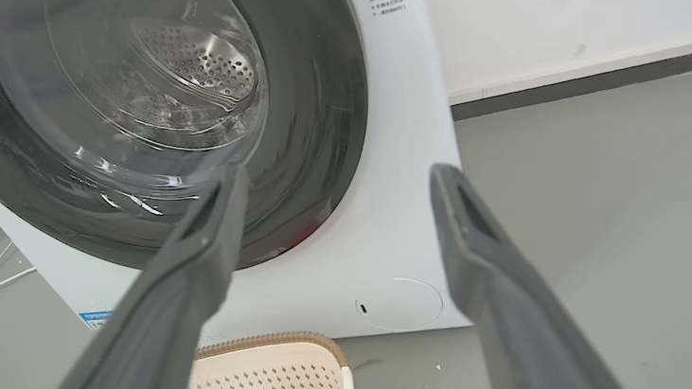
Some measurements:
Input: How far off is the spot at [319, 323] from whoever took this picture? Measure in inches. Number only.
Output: 26.6
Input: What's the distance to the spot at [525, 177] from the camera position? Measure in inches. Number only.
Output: 35.5
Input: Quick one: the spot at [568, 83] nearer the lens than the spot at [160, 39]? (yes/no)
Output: No
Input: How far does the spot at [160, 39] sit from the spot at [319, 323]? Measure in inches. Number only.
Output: 16.9
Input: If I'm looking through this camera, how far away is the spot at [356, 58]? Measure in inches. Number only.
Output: 14.9
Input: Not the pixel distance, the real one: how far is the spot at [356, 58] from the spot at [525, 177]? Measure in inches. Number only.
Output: 24.5
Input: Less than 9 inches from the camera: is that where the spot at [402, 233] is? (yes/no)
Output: No
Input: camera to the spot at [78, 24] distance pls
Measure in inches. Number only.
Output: 18.7
